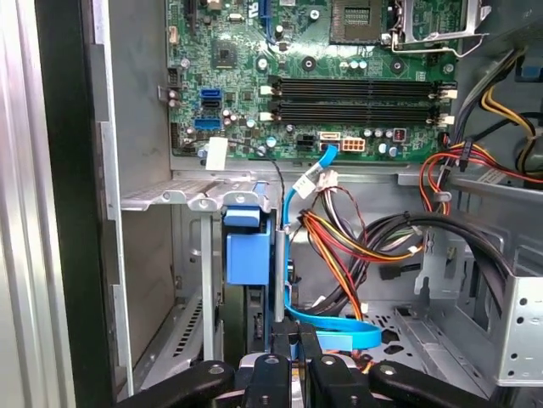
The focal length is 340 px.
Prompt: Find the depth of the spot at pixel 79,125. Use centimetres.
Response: That's 14.3 centimetres.

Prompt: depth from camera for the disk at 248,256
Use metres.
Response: About 0.169 metres.

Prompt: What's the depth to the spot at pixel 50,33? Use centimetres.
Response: Its depth is about 13.6 centimetres.

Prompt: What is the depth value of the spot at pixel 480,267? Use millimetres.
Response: About 221 millimetres from the camera.

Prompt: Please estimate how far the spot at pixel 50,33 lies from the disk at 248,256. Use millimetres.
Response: It comes to 128 millimetres.

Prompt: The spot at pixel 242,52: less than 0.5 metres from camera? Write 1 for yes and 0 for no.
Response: 1

